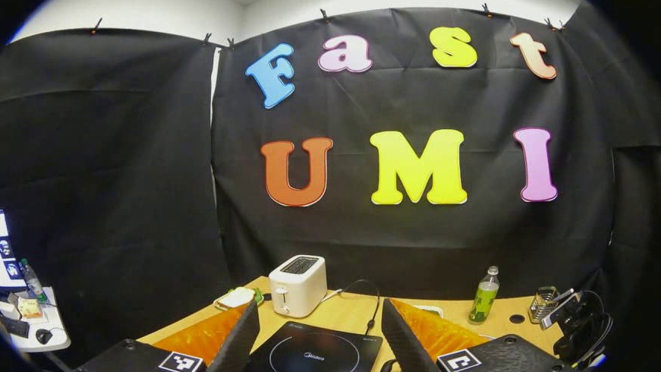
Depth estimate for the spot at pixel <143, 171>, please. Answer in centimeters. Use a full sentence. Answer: The spot at pixel <143, 171> is at a depth of 76.7 centimeters.
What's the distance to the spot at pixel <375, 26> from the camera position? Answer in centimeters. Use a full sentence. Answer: The distance between the lens and the spot at pixel <375, 26> is 79.5 centimeters.
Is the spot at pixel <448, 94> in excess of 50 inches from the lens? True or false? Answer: False
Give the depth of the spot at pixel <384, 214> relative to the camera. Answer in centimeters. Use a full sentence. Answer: From the viewpoint of this photo, the spot at pixel <384, 214> is 79.6 centimeters away.
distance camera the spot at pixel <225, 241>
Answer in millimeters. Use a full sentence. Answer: The camera is separated from the spot at pixel <225, 241> by 1007 millimeters.
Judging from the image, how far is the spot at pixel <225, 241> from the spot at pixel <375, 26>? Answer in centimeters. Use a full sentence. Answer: In the real scene, the spot at pixel <225, 241> and the spot at pixel <375, 26> are separated by 125.6 centimeters, point to point.
